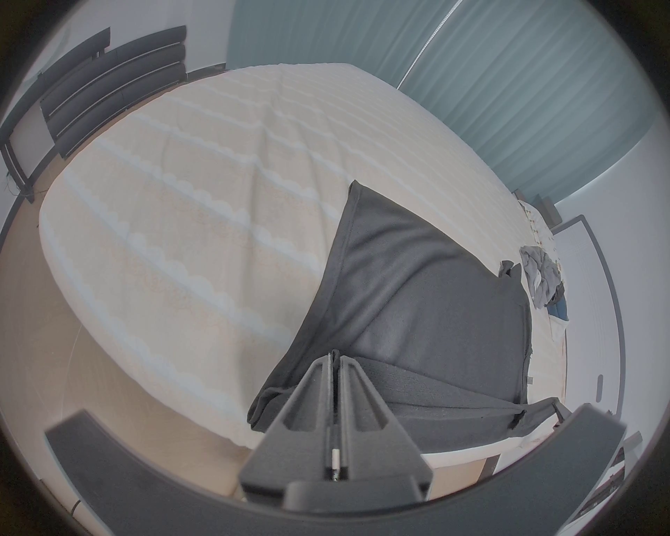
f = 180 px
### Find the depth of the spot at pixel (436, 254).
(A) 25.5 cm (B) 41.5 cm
A

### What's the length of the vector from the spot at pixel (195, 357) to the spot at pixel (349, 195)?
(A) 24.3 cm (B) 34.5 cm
A

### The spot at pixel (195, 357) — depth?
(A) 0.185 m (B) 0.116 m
B

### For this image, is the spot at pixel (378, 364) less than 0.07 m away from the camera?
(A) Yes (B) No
B

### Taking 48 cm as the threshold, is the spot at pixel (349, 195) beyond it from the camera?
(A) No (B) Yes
A

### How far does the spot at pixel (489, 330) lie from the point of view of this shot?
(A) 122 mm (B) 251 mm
B

